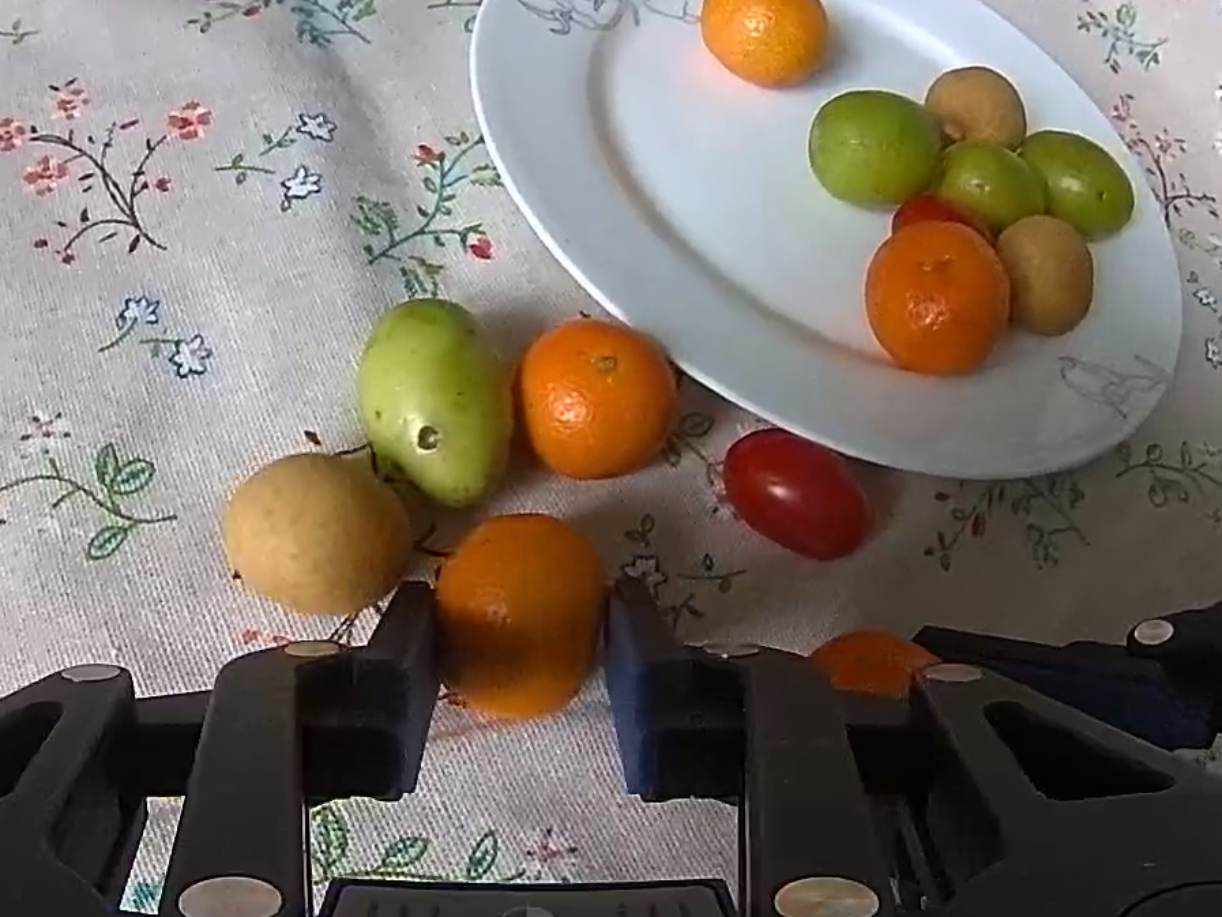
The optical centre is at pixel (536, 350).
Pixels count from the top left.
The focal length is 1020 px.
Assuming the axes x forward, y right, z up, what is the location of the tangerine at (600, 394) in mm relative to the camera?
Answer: [175, 12, -6]
